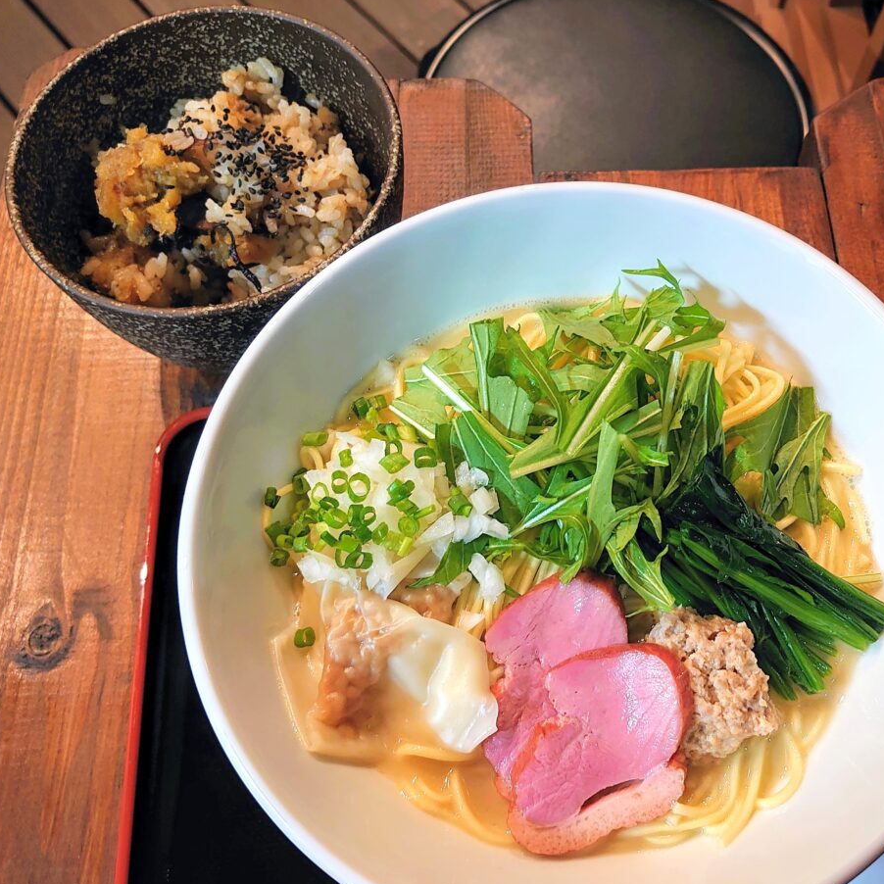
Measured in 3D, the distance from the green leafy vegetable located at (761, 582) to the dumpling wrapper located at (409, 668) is 9.2 cm.
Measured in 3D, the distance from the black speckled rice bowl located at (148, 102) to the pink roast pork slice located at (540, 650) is 19.6 cm.
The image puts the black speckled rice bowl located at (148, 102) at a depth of 34.0 cm.
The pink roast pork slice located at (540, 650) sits 30.0 cm from the camera.
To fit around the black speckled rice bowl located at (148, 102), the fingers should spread 10.9 cm.
